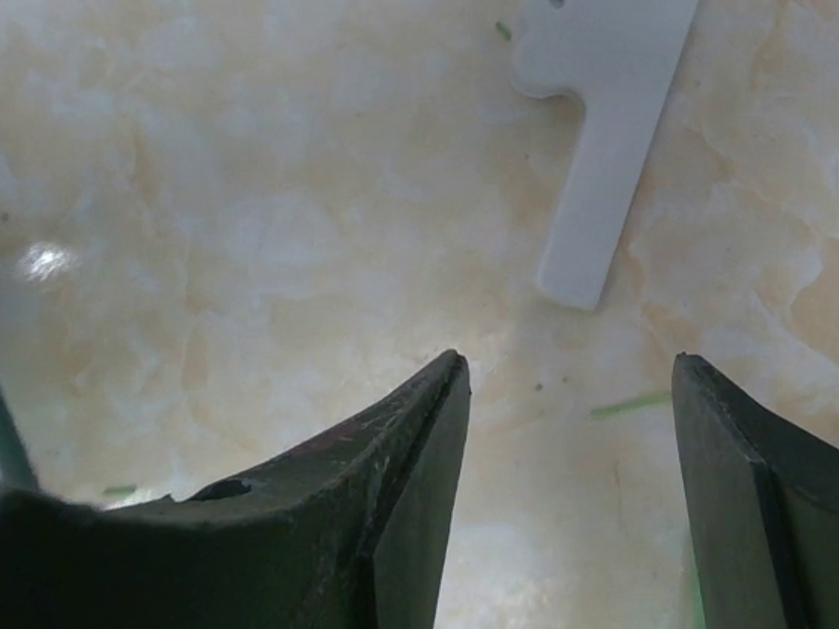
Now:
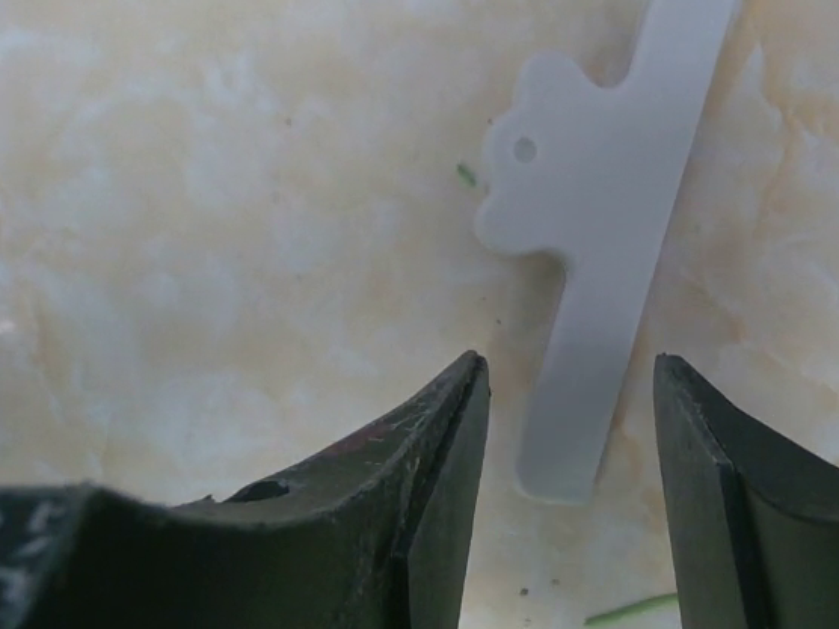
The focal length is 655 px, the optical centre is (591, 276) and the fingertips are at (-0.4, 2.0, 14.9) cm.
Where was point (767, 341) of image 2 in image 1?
[753, 181]
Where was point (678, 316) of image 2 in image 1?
[678, 156]
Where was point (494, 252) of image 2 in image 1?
[524, 94]
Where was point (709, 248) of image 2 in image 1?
[707, 101]
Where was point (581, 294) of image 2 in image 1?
[597, 132]
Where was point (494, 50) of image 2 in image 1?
out of view
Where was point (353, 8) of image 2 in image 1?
out of view
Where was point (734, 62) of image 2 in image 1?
out of view
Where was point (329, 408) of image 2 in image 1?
[380, 223]
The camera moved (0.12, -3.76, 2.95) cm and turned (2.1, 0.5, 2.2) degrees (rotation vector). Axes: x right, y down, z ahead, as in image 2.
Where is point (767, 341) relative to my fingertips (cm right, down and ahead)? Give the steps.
In image 1: (753, 181)
Lens distortion: small
Without the rotation = (753, 181) rotated by (-2.1, -0.5, -2.2) degrees = (743, 200)
Parallax in y = 200 - 341 = -141 px
Pixels from centre = 200 - 276 = -76 px
Depth = (focal length * move down - pixels from centre * move ahead) / parallax = (655 * (-3.76) - (-76) * 2.95) / (-141) = (-2462.8 - (-224.2)) / (-141) = -2238.6 / (-141) = 15.9 cm
Right of the camera = (x - centre x) * depth / focal length = (767 - 591) * 15.9 / 655 = 4.3 cm
Down from the camera = (y - centre y) * depth / focal length = (341 - 276) * 15.9 / 655 = 1.6 cm
From the fingertips = (right, down, depth) - fingertips = (4.3, 1.6, 15.9) - (-0.4, 2.0, 14.9) = (4.7, -0.4, 1.0) cm
Between the fingers? maybe
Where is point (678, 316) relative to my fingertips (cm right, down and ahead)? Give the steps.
In image 1: (678, 156)
Lens distortion: small
Without the rotation = (678, 156) rotated by (-2.1, -0.5, -2.2) degrees = (668, 178)
Parallax in y = 178 - 316 = -138 px
Pixels from centre = 178 - 276 = -98 px
Depth = (focal length * move down - pixels from centre * move ahead) / parallax = (655 * (-3.76) - (-98) * 2.95) / (-138) = (-2462.8 - (-289.1)) / (-138) = -2173.7 / (-138) = 15.8 cm
Right of the camera = (x - centre x) * depth / focal length = (678 - 591) * 15.8 / 655 = 2.1 cm
Down from the camera = (y - centre y) * depth / focal length = (316 - 276) * 15.8 / 655 = 1.0 cm
From the fingertips = (right, down, depth) - fingertips = (2.1, 1.0, 15.8) - (-0.4, 2.0, 14.9) = (2.5, -1.0, 0.9) cm
Between the fingers? maybe
